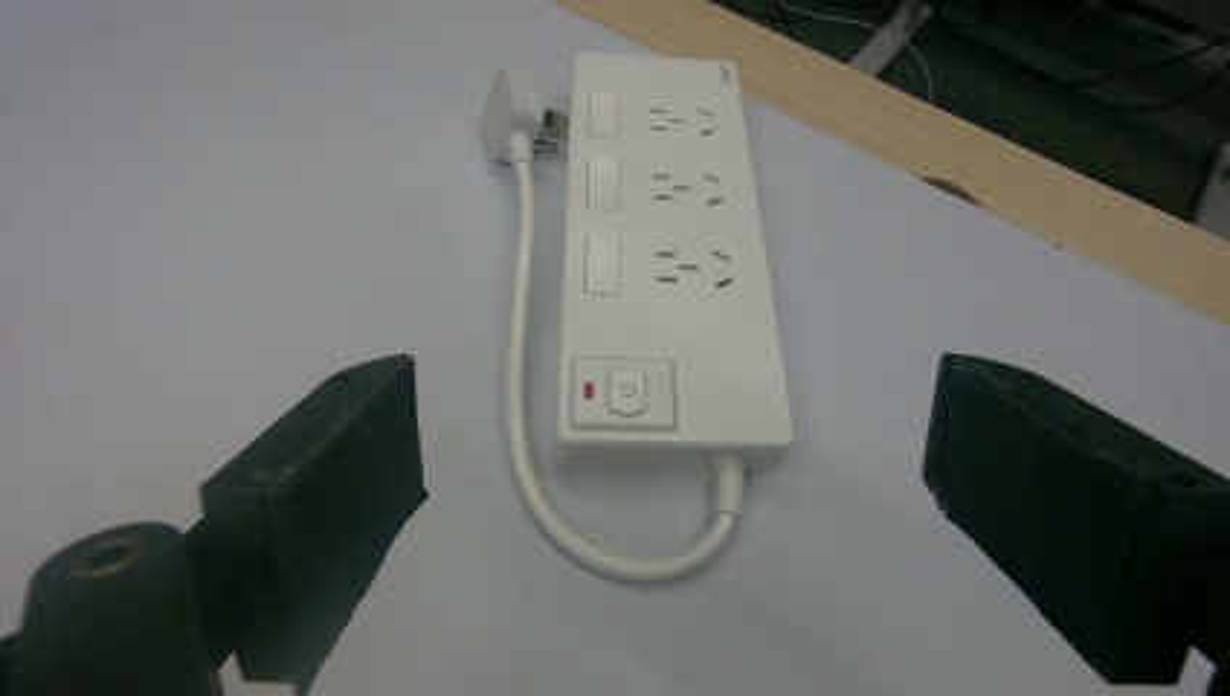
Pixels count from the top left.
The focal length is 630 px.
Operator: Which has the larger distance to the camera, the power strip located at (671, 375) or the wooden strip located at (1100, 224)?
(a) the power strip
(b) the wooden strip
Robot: b
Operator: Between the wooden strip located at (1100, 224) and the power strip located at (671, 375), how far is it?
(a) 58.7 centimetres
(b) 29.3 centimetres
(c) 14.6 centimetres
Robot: b
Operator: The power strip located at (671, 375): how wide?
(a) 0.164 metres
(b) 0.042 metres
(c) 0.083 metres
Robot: c
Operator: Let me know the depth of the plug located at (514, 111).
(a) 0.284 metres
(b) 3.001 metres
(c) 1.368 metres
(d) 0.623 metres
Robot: a
